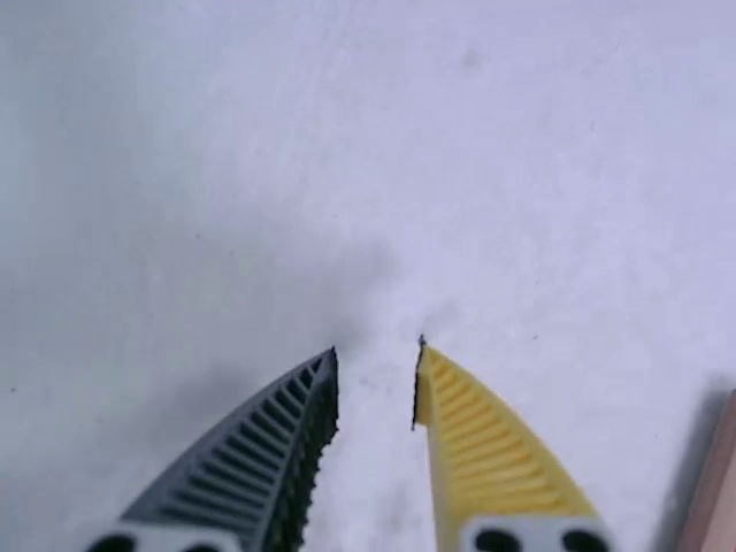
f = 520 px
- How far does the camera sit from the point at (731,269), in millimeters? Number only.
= 157
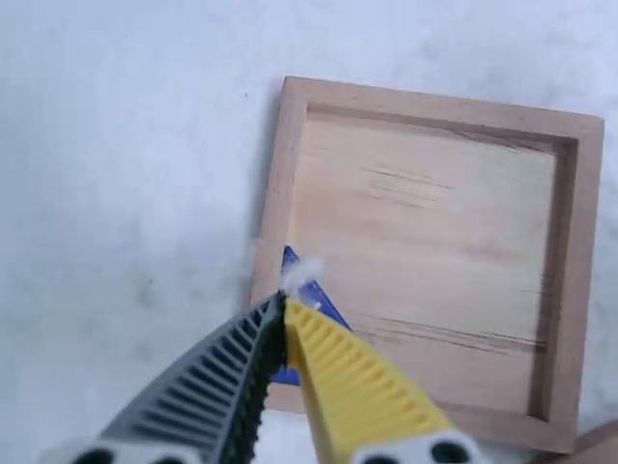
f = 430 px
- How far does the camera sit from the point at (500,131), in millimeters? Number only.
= 169
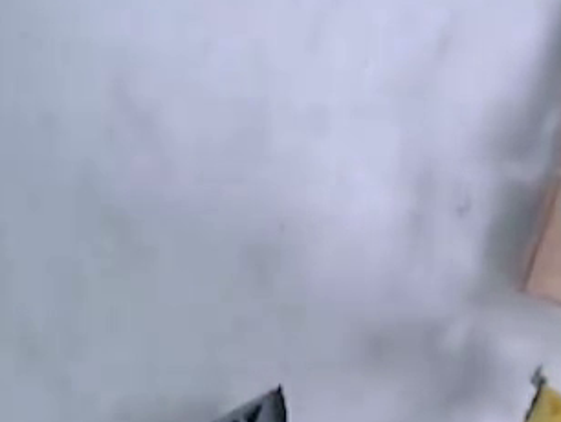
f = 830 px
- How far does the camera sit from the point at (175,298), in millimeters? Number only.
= 134
